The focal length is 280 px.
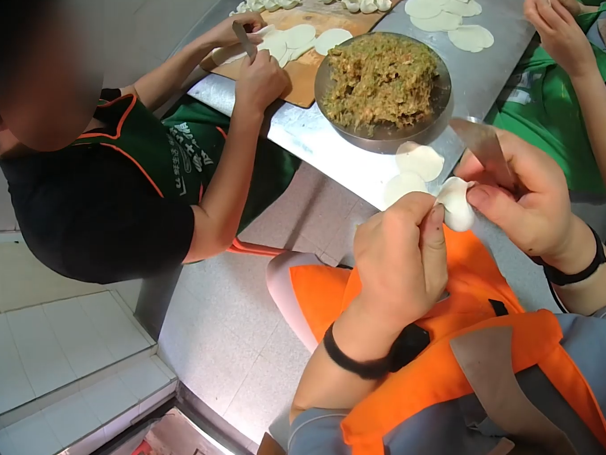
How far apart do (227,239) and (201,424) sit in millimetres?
1499

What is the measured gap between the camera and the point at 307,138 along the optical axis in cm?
47.3

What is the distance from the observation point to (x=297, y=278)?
2.018 feet

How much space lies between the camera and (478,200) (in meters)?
0.151

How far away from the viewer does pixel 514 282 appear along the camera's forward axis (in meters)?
0.841

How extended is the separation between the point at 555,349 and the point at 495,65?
51.1 cm

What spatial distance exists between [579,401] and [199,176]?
654 mm

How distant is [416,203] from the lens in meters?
0.153

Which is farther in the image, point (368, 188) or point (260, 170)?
point (260, 170)

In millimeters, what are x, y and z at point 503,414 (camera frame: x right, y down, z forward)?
(130, 129, 116)

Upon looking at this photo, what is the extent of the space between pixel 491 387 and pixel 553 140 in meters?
0.489

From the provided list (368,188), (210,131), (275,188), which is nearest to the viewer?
(368,188)

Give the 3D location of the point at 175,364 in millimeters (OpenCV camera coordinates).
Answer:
(-807, 777, 1370)

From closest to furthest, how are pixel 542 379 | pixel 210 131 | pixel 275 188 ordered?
pixel 542 379
pixel 210 131
pixel 275 188

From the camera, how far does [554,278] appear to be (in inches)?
7.85

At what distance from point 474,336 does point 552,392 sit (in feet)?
0.333

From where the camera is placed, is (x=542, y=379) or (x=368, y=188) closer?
(x=542, y=379)

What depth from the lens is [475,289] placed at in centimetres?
37.7

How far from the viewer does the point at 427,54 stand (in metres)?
0.304

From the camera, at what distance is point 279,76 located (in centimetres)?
43.4

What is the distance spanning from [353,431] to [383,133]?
42.7 cm

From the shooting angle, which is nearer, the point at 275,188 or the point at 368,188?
the point at 368,188

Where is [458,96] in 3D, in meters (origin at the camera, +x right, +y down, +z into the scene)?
(0.263, -0.244, 0.393)
